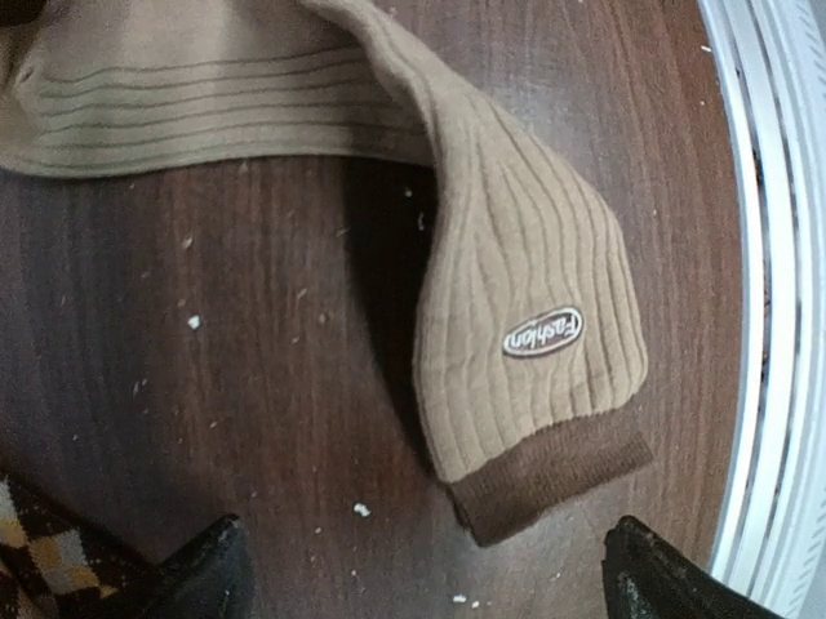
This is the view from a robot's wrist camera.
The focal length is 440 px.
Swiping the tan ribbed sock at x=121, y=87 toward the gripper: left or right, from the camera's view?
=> right
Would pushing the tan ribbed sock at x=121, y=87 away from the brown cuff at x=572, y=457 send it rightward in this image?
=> no
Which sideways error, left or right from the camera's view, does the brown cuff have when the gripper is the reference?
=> right
